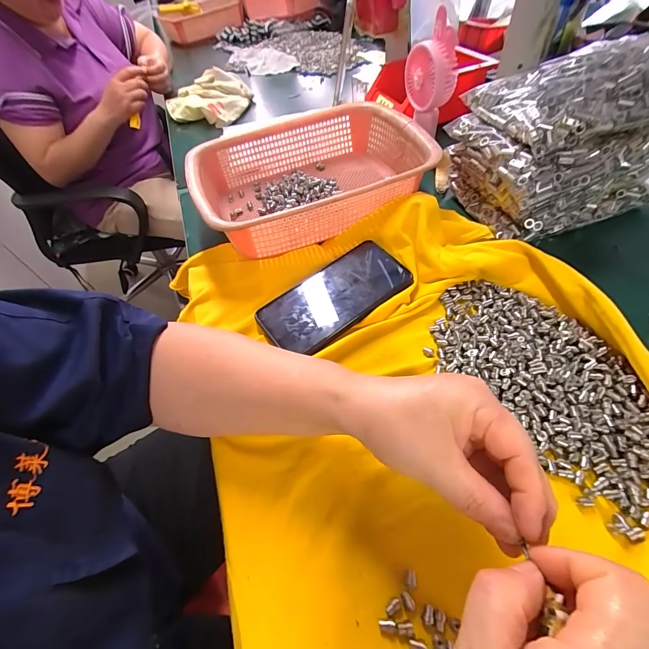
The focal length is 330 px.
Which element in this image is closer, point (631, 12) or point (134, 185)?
point (631, 12)

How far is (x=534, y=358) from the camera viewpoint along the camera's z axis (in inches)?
11.47

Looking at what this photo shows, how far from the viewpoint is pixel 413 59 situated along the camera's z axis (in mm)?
438

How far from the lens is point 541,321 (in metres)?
0.317

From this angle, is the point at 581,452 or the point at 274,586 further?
the point at 581,452

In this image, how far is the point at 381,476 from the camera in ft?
0.859

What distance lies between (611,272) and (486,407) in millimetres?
425

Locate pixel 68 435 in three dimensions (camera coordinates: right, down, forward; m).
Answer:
(-0.158, 0.069, 0.207)

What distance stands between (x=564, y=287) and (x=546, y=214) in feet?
0.302

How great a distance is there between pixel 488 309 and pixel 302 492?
24.7 centimetres

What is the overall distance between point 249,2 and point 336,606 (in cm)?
147.8

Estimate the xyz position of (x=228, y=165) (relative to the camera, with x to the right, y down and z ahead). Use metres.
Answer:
(-0.141, -0.233, 0.489)

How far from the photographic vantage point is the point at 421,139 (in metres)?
0.408

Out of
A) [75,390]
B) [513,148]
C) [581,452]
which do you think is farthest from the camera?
[513,148]

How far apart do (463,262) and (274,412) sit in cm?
25.0

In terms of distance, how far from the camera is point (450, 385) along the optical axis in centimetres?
19.0

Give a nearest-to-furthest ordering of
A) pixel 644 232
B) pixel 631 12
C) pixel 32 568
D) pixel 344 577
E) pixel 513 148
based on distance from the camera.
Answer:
pixel 32 568 < pixel 344 577 < pixel 513 148 < pixel 644 232 < pixel 631 12

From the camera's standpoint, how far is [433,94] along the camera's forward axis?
1.450 feet

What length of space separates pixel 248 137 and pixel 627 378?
515 millimetres

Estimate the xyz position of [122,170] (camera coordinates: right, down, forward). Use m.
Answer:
(-0.556, -0.425, 0.922)

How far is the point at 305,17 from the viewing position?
1117 millimetres

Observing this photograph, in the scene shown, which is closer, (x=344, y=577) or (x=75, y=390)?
(x=75, y=390)

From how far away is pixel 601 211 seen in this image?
0.396 m
